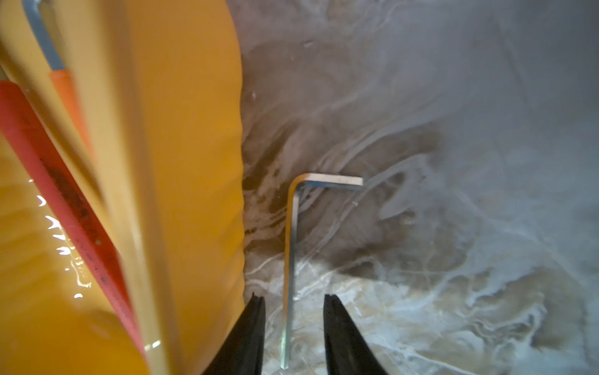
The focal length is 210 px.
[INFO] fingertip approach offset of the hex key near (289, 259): 2 cm.
